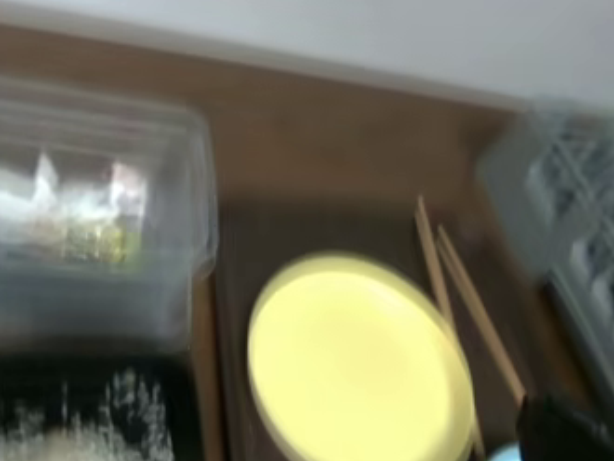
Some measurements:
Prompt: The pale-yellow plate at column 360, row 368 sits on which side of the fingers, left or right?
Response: Right.

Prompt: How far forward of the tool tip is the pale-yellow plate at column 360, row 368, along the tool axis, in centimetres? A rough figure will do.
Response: 30 centimetres.

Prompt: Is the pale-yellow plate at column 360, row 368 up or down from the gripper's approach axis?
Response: Down.

